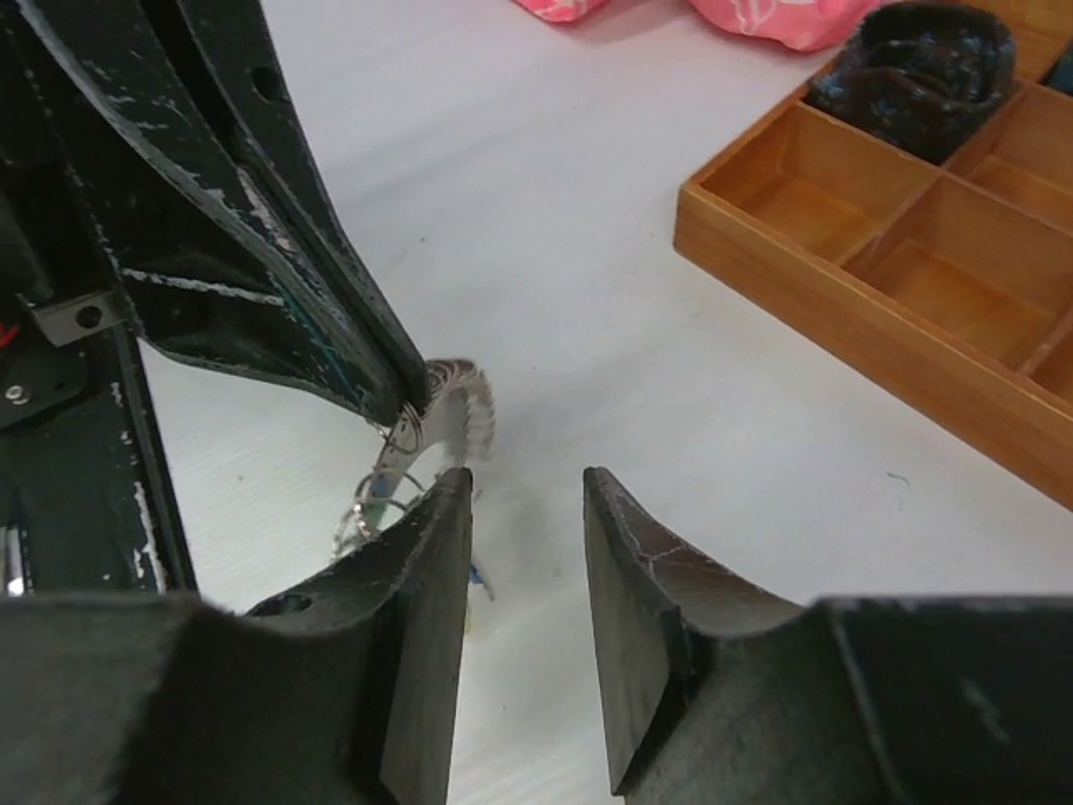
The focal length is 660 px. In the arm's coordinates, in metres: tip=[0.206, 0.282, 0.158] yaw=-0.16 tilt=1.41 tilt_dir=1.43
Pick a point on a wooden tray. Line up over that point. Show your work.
Wooden tray: pixel (926, 272)
Spot straight below the gripper: (564, 617)
Gap right in the image ≈ 0.195 m
Gap up in the image ≈ 0.169 m
Image right, in the arm's axes = (cos(yaw), sin(yaw)) = (cos(-0.16), sin(-0.16)) = (0.987, -0.159)
Image up, in the arm's axes = (-sin(yaw), cos(yaw)) = (0.159, 0.987)
Move = gap right × image right + gap up × image up = 0.195 × (0.987, -0.159) + 0.169 × (0.159, 0.987) = (0.219, 0.136) m
Target = tip + move = (0.206, 0.282) + (0.219, 0.136) = (0.425, 0.418) m
Length of the move = √(0.219² + 0.136²) = 0.258 m
Lined up before moving (within 0.02 m)? 0.258 ≥ 0.02, so no
